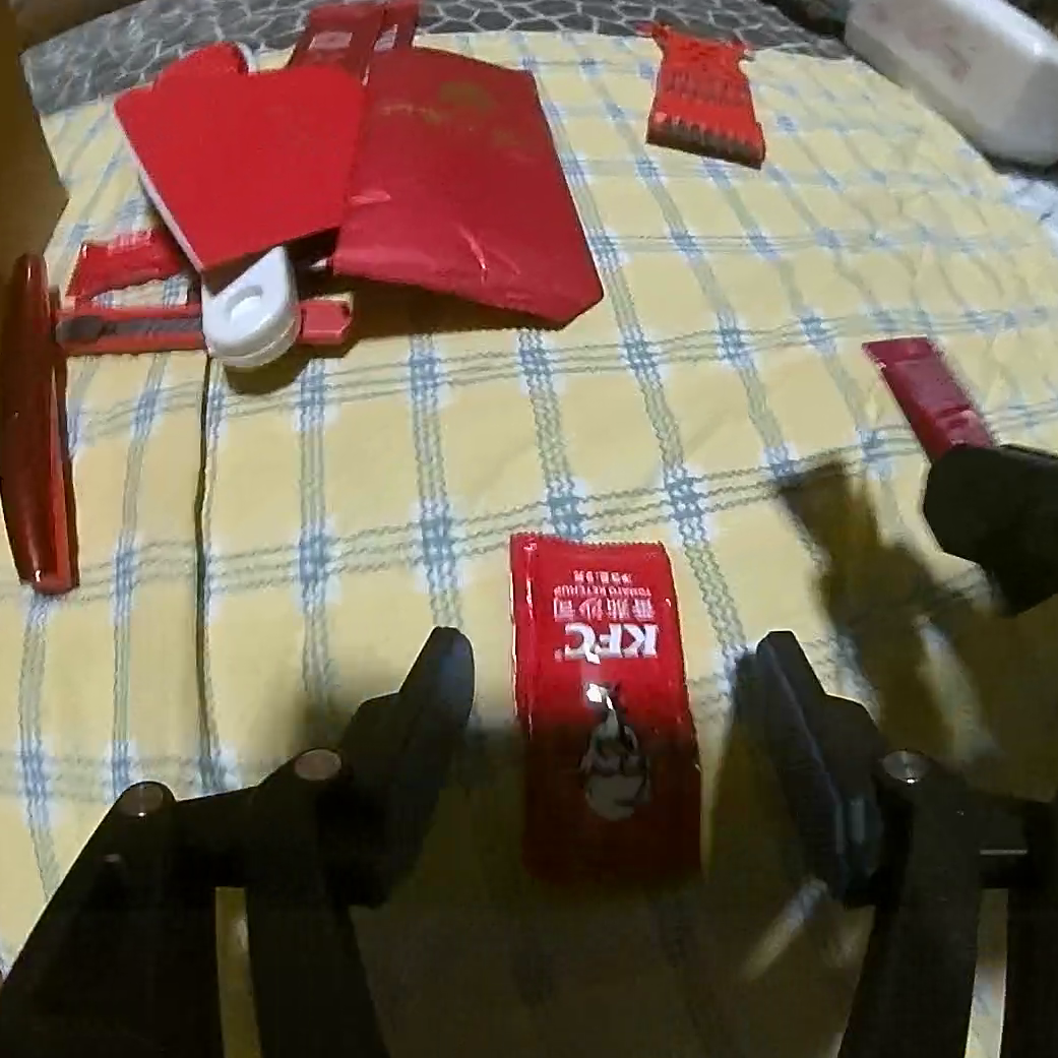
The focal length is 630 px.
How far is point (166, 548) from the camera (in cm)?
11.8
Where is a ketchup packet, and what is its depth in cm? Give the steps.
Position in the image: (604, 711)
Opposite edges: (517, 713), (688, 705)
Span in pixels = sqrt((688 - 517)^2 + (713 - 705)^2) = 171 px
Real span: about 3.5 cm
Distance from the camera = focal length * real span / span in pixels = 630 * 3.5 / 171 = 12.9 cm
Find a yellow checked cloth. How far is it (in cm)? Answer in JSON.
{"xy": [275, 533], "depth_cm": 12.8}
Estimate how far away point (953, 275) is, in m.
0.227
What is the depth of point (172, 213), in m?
0.123
